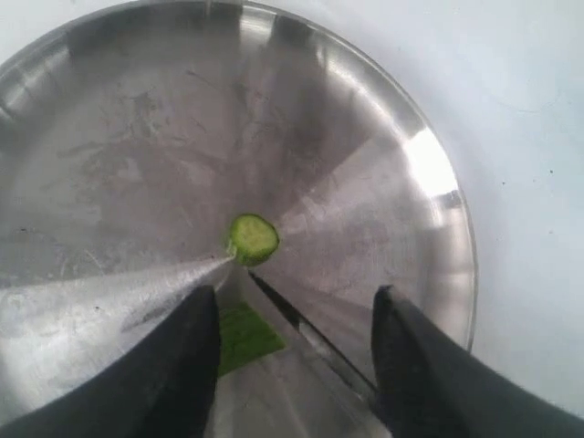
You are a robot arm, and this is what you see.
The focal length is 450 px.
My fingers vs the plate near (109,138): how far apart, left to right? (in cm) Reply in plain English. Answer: 8.7 cm to the left, approximately.
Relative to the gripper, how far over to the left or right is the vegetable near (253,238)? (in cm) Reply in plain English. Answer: Roughly 1.9 cm to the left.
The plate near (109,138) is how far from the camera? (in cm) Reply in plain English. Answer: 21.2 cm or so.
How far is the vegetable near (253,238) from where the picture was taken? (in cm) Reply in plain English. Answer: Its depth is about 20.7 cm.
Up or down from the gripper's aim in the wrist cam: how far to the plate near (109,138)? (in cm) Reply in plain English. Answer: 2.4 cm up relative to the gripper axis.
